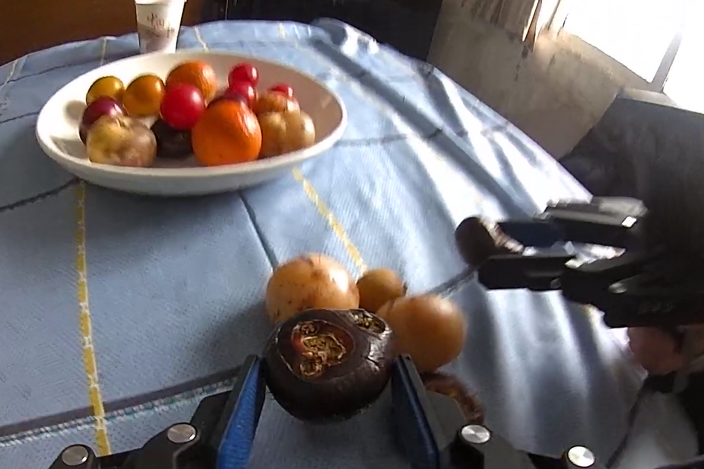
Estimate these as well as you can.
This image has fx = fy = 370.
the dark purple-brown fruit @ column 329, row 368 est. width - 4.1 centimeters
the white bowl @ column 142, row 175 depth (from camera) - 17.5 centimeters
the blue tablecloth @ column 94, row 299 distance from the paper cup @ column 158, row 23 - 41.8 centimeters
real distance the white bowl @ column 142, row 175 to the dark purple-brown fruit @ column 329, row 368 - 14.6 centimeters
